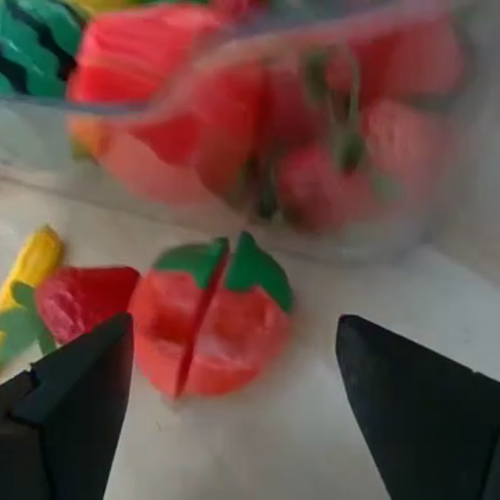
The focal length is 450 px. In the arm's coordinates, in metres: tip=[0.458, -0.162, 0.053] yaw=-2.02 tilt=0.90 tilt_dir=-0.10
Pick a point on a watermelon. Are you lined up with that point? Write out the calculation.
Watermelon: at (18, 40)
Spot straight below the gripper: (237, 332)
Gap right in the image ≈ -0.056 m
Gap up in the image ≈ 0.092 m
Image right, in the arm's axes = (cos(yaw), sin(yaw)) = (cos(-2.02), sin(-2.02)) = (-0.434, -0.901)
Image up, in the arm's axes = (-sin(yaw), cos(yaw)) = (0.901, -0.434)
Move = gap right × image right + gap up × image up = -0.056 × (-0.434, -0.901) + 0.092 × (0.901, -0.434) = (0.107, 0.011) m
Goal = tip + move = (0.458, -0.162) + (0.107, 0.011) = (0.565, -0.151) m
Length of the move = √(0.107² + 0.011²) = 0.108 m
Lined up (within 0.02 m)? 0.108 ≥ 0.02, so no
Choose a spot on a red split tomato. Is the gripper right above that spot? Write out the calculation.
Red split tomato: at (213, 320)
Spot straight below the gripper: (237, 332)
Gap right in the image ≈ -0.004 m
Gap up in the image ≈ 0.002 m
Image right, in the arm's axes = (cos(yaw), sin(yaw)) = (cos(-2.02), sin(-2.02)) = (-0.434, -0.901)
Image up, in the arm's axes = (-sin(yaw), cos(yaw)) = (0.901, -0.434)
Move = gap right × image right + gap up × image up = -0.004 × (-0.434, -0.901) + 0.002 × (0.901, -0.434) = (0.004, 0.003) m
Goal = tip + move = (0.458, -0.162) + (0.004, 0.003) = (0.462, -0.159) m
Length of the move = √(0.004² + 0.003²) = 0.005 m
Lined up (within 0.02 m)? 0.005 < 0.02, so yes
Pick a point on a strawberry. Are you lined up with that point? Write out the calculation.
Strawberry: at (81, 300)
Spot straight below the gripper: (237, 332)
Gap right in the image ≈ -0.053 m
Gap up in the image ≈ 0.019 m
Image right, in the arm's axes = (cos(yaw), sin(yaw)) = (cos(-2.02), sin(-2.02)) = (-0.434, -0.901)
Image up, in the arm's axes = (-sin(yaw), cos(yaw)) = (0.901, -0.434)
Move = gap right × image right + gap up × image up = -0.053 × (-0.434, -0.901) + 0.019 × (0.901, -0.434) = (0.040, 0.040) m
Goal = tip + move = (0.458, -0.162) + (0.040, 0.040) = (0.498, -0.122) m
Length of the move = √(0.040² + 0.040²) = 0.057 m
Lined up (within 0.02 m)? 0.057 ≥ 0.02, so no
